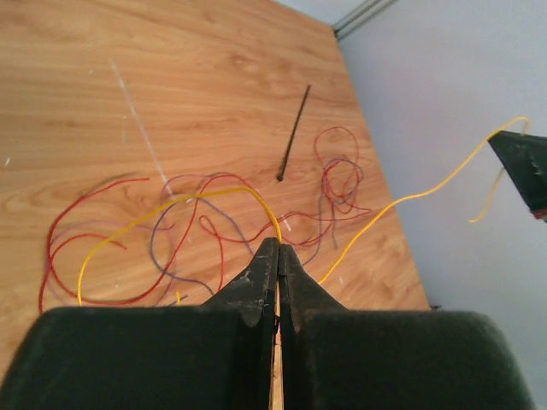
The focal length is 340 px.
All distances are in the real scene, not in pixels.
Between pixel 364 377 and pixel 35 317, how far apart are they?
11.86 inches

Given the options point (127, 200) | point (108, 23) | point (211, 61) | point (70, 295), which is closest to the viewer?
point (70, 295)

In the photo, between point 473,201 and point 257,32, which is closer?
point 257,32

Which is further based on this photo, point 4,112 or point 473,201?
point 473,201

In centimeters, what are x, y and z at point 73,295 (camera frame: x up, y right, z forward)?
(-7.3, -16.9, 27.2)

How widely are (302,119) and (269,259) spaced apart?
1.658 ft

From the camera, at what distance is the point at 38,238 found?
0.873ft

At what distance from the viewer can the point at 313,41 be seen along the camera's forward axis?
2.306 feet

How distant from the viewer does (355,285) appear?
1.858 feet

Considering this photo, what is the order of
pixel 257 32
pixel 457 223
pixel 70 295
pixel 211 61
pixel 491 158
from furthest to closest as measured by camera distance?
pixel 457 223
pixel 491 158
pixel 257 32
pixel 211 61
pixel 70 295

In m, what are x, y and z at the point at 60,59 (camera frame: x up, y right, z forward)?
(0.143, -0.210, 0.317)

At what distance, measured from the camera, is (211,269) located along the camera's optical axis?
37.4cm

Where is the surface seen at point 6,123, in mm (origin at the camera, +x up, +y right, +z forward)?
(70, -225, 272)

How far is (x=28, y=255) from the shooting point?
258 millimetres

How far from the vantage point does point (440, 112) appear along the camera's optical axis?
2.418ft

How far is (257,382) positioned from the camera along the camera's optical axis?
6.1cm

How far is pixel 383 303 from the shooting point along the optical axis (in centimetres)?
61.5

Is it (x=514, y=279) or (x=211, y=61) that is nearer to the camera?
(x=211, y=61)

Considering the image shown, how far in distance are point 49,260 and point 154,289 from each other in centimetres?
9.2

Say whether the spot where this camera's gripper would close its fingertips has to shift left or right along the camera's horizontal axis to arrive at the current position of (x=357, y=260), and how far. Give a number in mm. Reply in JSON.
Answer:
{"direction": "right", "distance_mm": 141}

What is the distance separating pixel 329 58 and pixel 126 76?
0.501 metres

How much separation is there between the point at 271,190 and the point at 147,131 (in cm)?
18.6

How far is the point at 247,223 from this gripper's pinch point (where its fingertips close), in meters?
0.284

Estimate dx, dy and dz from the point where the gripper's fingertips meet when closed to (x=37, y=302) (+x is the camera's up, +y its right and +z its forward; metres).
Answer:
(-0.055, -0.186, 0.105)

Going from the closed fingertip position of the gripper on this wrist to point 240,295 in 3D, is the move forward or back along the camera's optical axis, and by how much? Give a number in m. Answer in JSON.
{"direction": "back", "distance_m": 0.064}

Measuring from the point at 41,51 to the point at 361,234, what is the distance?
1.734 feet

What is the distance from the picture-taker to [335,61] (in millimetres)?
753
